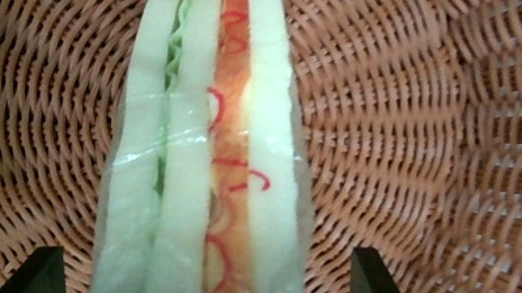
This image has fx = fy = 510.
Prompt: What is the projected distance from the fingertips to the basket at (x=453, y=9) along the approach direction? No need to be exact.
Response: The basket at (x=453, y=9): 54mm.

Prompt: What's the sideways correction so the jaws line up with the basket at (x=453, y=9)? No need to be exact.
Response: Close to 95mm to the right.

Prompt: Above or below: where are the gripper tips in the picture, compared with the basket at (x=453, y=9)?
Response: In the picture, the gripper tips are below the basket at (x=453, y=9).

